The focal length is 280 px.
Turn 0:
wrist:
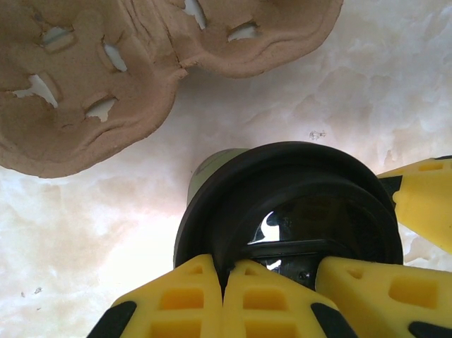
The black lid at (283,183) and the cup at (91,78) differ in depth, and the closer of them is the black lid.
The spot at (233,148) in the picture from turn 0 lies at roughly 20 cm from the camera.
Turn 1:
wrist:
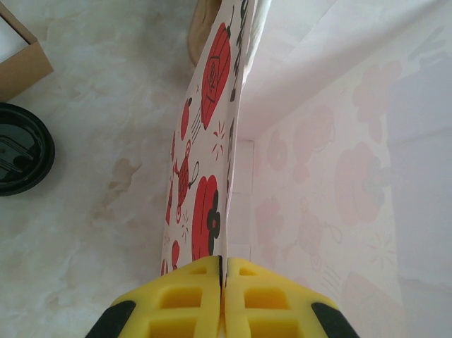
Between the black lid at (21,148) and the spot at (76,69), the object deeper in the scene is the spot at (76,69).
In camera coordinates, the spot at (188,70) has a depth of 37 cm.
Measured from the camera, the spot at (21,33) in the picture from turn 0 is 15 cm away.
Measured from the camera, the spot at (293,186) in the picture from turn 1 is 27 cm away.
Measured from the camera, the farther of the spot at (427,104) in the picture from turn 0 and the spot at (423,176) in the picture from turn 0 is the spot at (427,104) in the picture from turn 0.
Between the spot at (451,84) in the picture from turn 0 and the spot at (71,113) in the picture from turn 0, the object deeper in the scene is the spot at (451,84) in the picture from turn 0.
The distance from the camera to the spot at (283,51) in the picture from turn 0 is 16 cm.
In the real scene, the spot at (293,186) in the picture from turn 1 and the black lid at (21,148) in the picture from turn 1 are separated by 28 cm, point to point.
